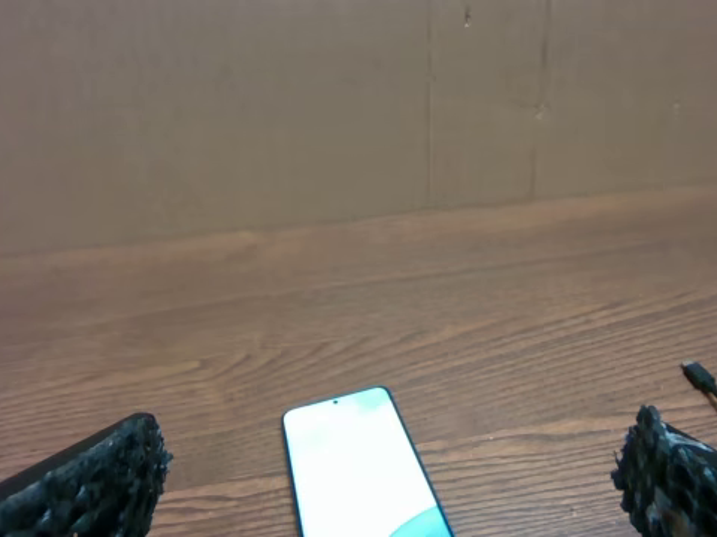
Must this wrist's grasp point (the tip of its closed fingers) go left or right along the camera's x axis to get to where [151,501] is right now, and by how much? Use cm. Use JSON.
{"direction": "left", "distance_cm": 4.7}

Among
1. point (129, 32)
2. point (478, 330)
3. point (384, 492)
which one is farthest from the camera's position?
point (129, 32)

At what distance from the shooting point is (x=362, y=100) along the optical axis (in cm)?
57.9

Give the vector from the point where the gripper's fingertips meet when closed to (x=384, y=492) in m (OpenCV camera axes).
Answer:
(0.008, 0.093, 0.178)

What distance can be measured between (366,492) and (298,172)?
0.423 metres

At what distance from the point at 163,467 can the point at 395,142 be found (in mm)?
547

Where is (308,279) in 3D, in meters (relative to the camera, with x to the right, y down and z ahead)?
(-0.050, 0.012, 0.510)

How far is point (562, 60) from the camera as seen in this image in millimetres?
579

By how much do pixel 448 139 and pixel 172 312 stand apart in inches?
14.96

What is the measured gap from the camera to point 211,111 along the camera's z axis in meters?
0.568

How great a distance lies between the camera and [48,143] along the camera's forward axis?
1.864 feet

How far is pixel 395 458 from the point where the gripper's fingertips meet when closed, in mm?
214

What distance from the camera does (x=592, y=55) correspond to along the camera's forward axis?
22.83 inches

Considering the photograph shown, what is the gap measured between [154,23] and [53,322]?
32.0 cm

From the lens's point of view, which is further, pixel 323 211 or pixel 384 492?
pixel 323 211

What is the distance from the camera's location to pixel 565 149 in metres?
0.629

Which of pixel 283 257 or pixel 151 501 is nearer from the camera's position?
pixel 151 501

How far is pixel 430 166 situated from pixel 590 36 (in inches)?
9.88

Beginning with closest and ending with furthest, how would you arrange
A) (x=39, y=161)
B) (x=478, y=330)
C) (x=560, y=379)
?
(x=560, y=379) → (x=478, y=330) → (x=39, y=161)

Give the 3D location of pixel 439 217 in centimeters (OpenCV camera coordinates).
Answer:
(10.7, -6.7, 62.6)

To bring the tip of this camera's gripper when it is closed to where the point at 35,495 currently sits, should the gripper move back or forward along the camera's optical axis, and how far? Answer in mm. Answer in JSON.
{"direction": "back", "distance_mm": 27}

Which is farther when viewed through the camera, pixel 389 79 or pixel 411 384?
pixel 389 79

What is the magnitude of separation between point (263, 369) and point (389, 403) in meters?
0.113

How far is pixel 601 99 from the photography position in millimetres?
604

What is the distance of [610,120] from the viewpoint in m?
0.618

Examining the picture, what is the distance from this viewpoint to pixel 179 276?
1.758 ft

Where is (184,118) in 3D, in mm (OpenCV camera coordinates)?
(-196, -171, 570)
